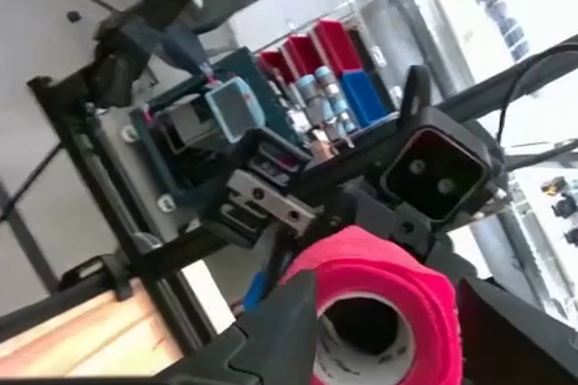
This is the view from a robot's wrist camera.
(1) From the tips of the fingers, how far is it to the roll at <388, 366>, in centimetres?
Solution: About 2.6 centimetres from the roll at <388, 366>.
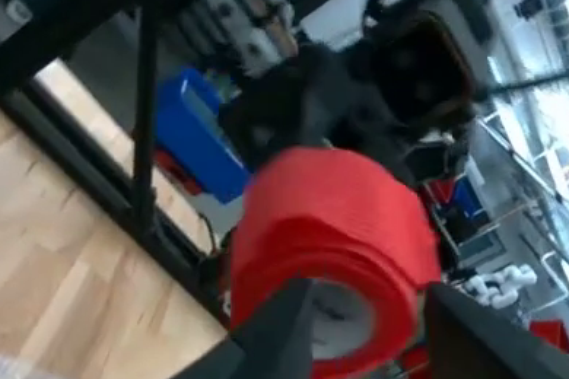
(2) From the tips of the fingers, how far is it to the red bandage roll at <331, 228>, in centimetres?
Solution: About 2.3 centimetres from the red bandage roll at <331, 228>.
